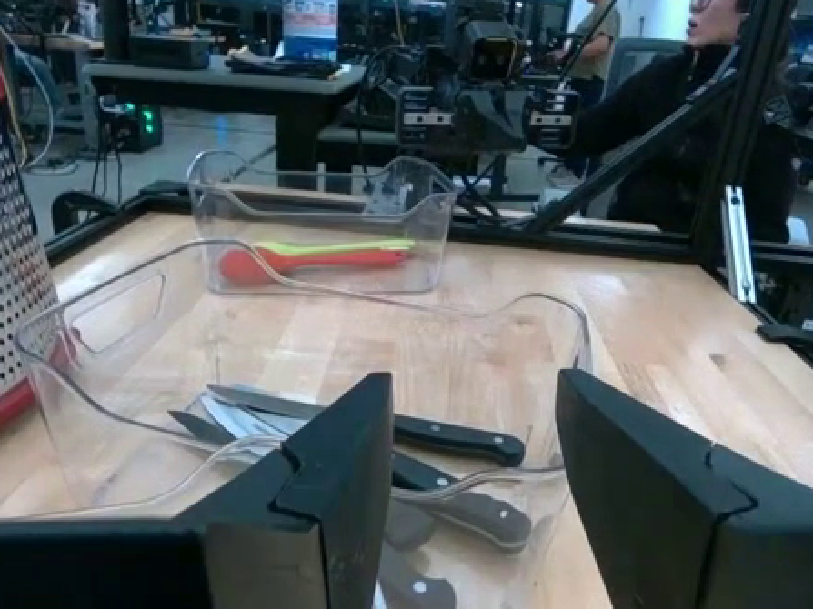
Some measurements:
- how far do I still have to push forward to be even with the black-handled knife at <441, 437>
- 20.5 centimeters.
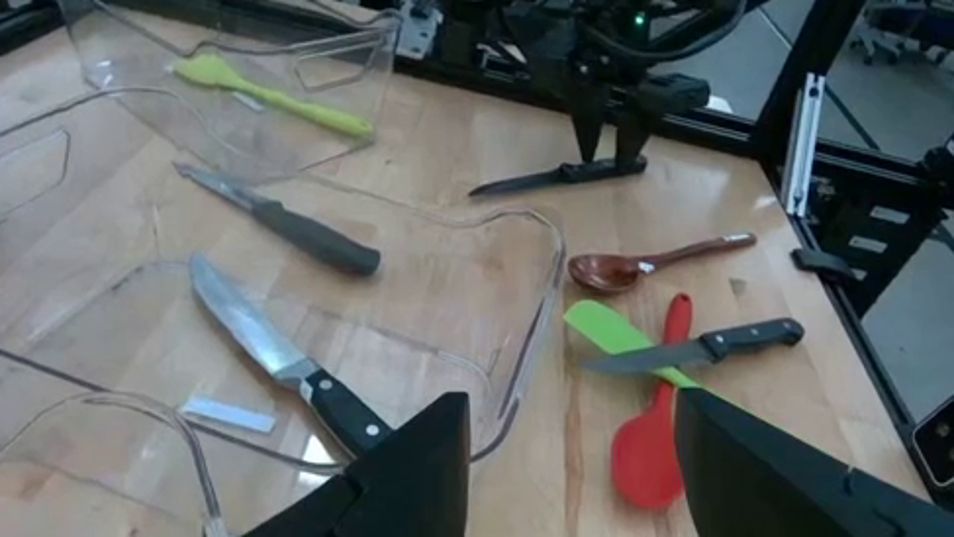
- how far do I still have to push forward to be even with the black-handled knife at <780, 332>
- 30.5 centimeters.
